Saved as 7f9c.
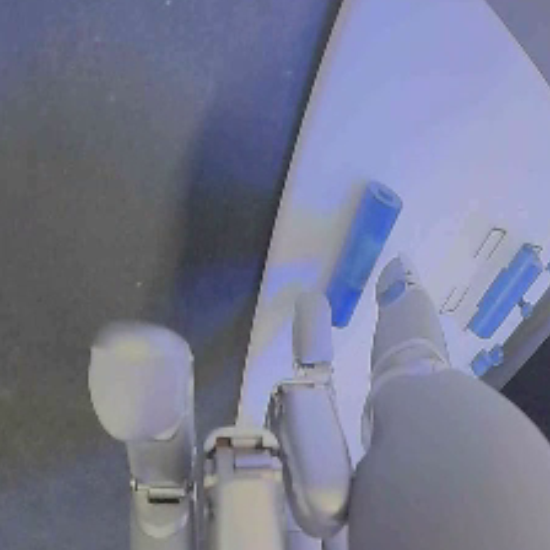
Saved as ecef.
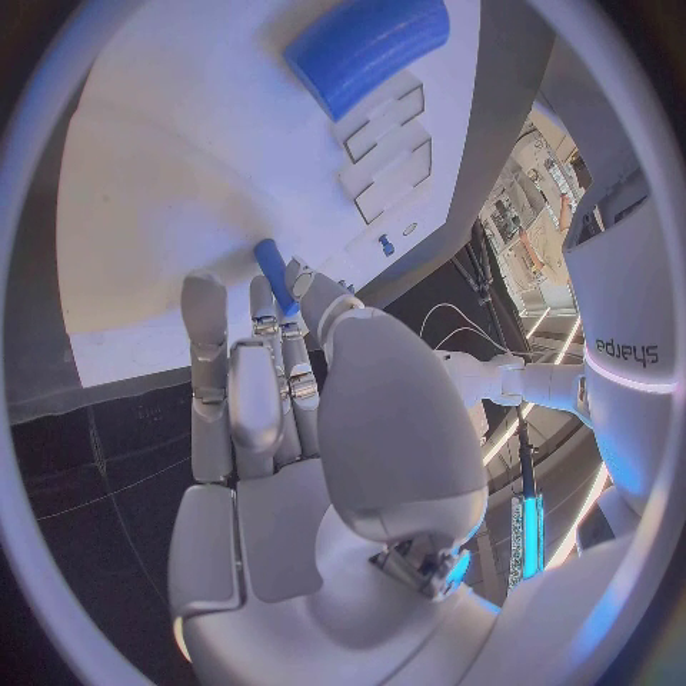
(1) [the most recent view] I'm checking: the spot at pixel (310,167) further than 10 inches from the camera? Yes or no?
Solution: No.
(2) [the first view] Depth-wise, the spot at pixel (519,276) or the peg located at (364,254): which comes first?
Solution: The peg located at (364,254).
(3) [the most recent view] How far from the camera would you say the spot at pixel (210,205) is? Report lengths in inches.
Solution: 3.4 inches.
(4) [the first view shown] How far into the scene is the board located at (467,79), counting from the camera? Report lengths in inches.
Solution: 4.1 inches.
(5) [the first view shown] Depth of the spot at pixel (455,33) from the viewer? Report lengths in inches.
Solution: 3.6 inches.
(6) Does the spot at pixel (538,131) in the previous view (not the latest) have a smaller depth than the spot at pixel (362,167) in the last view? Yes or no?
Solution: No.
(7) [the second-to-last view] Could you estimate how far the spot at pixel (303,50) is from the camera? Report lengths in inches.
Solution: 3.5 inches.
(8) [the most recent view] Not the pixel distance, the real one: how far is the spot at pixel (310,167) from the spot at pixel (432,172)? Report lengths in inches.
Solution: 5.4 inches.
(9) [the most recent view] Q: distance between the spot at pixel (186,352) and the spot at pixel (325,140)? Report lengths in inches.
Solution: 9.0 inches.
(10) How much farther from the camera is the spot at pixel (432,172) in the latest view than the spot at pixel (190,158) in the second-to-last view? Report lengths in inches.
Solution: 2.4 inches.
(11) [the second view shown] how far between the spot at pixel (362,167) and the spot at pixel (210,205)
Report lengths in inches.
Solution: 3.7 inches.
